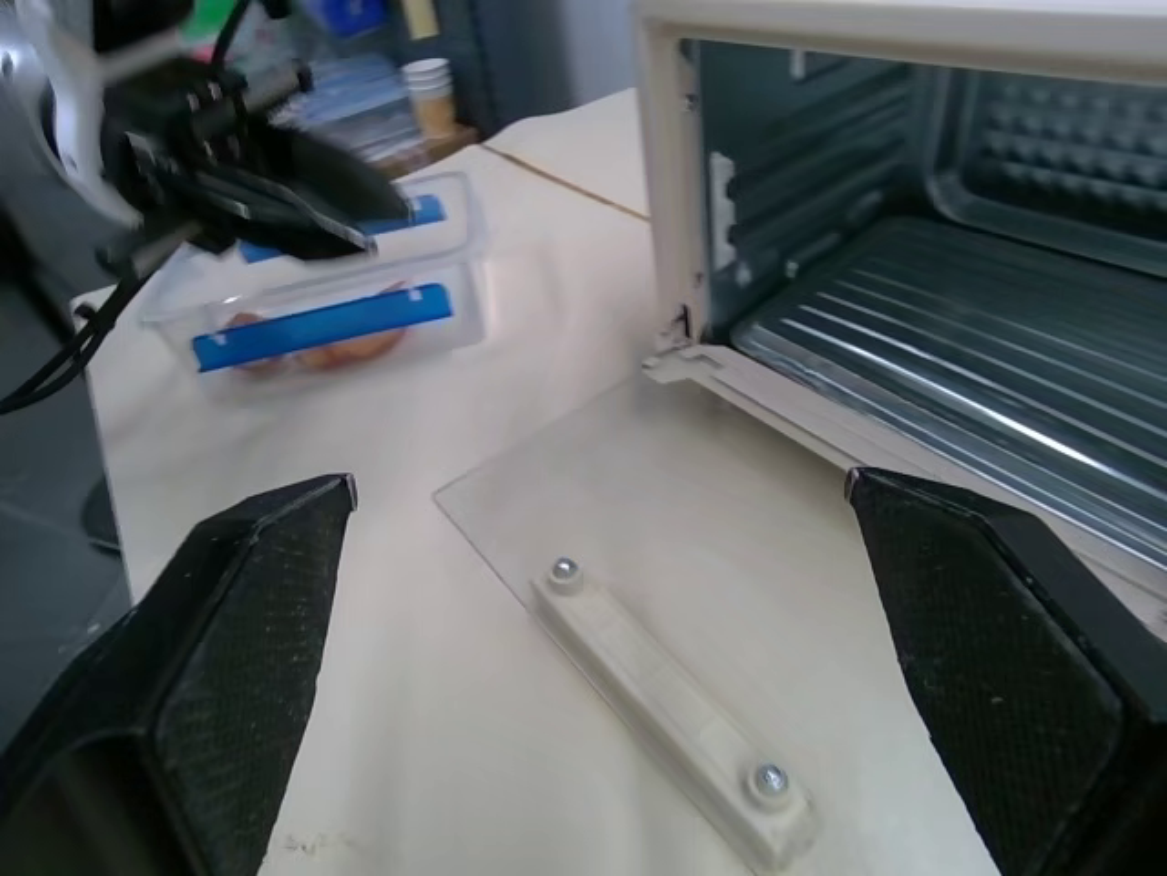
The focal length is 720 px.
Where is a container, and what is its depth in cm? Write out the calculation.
Position in the image: (289, 318)
Edges: (152, 327), (476, 255)
Size in pixels = √((476 - 152)² + (327 - 255)²) = 332 px
True size ≈ 18.6 cm
Distance from the camera = focal length · true size / size in pixels = 720 · 18.6 / 332 = 40.3 cm
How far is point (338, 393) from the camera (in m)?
0.432
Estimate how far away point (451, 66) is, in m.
0.960
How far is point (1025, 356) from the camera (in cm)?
29.9
